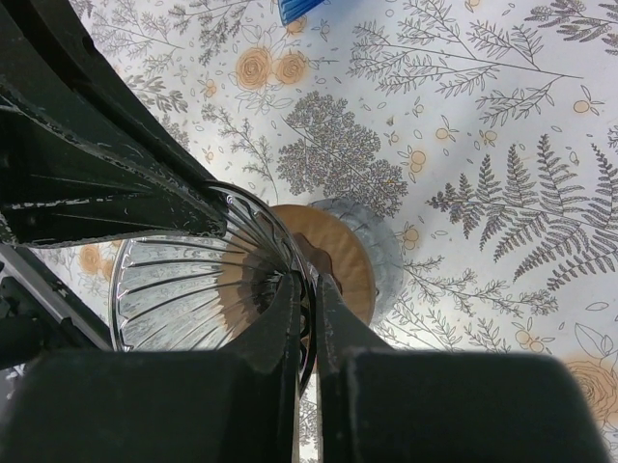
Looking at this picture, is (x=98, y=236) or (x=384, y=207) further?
(x=384, y=207)

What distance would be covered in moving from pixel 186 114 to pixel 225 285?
24.6 cm

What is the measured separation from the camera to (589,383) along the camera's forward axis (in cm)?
24.8

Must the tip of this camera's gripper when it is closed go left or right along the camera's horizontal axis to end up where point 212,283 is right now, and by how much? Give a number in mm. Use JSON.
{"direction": "left", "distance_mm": 54}

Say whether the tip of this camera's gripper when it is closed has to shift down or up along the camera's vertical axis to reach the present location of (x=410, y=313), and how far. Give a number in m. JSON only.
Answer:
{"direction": "down", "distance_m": 0.041}

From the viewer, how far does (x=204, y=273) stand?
8.24 inches

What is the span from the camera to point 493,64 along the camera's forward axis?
0.879 feet

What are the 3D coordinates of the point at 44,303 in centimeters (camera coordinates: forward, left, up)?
(49.4, 35.4, -9.0)

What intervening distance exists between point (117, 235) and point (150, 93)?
0.314 meters

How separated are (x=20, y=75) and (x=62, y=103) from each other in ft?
0.039

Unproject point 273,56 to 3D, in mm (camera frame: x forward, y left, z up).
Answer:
(344, 36, 164)

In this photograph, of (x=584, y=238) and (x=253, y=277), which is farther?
(x=584, y=238)

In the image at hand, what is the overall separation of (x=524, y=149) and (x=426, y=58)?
0.100m

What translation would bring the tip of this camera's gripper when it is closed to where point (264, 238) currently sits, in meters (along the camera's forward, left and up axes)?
(0.042, 0.023, 0.018)

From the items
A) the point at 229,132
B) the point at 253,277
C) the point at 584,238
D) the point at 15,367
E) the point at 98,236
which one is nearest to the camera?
the point at 98,236

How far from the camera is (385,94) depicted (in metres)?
0.301

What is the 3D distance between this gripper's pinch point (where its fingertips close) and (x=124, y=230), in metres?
0.080

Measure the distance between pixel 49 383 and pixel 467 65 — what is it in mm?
311

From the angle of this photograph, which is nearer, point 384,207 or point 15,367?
point 384,207

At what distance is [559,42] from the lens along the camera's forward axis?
0.822 feet

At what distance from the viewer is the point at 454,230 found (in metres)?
0.282

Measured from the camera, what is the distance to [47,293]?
49.8cm

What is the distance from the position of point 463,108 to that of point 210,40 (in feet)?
0.839

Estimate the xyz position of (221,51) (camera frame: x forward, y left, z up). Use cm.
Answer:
(36.9, 8.9, 18.1)

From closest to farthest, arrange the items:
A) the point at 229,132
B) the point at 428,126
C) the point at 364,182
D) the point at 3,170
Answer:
the point at 3,170, the point at 428,126, the point at 364,182, the point at 229,132

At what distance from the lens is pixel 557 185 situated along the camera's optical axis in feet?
0.831

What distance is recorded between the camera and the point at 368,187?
1.013 feet
